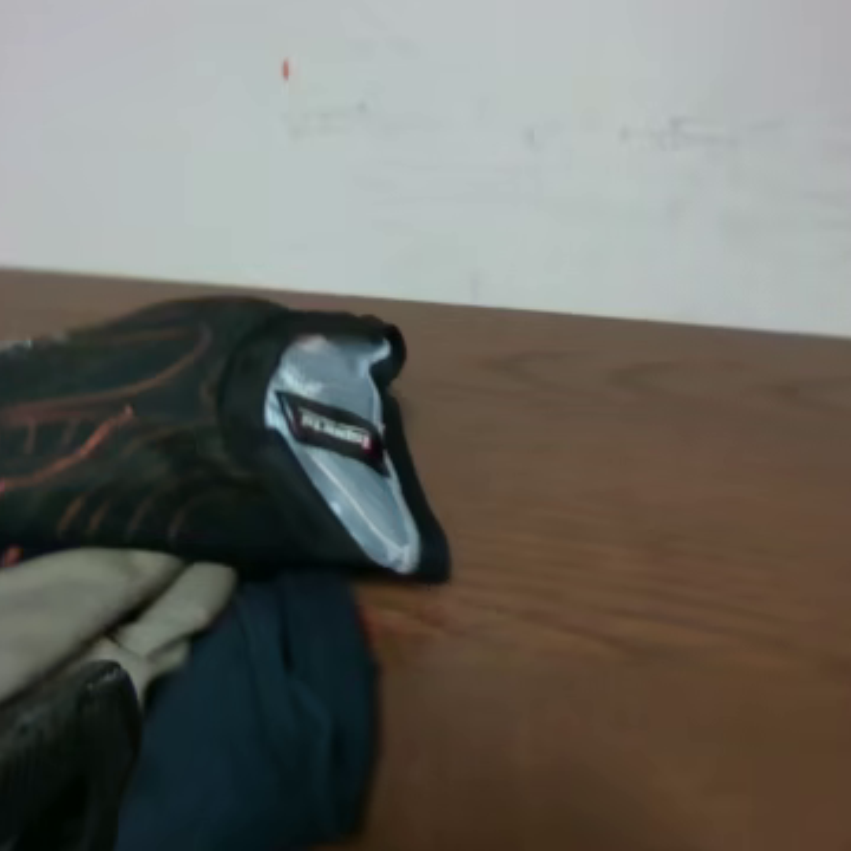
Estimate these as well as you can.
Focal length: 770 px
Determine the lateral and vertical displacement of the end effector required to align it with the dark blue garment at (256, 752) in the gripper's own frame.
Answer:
Shift 0.07 m left and 0.12 m down.
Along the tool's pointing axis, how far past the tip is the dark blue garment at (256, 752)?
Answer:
Looks like 0.09 m.
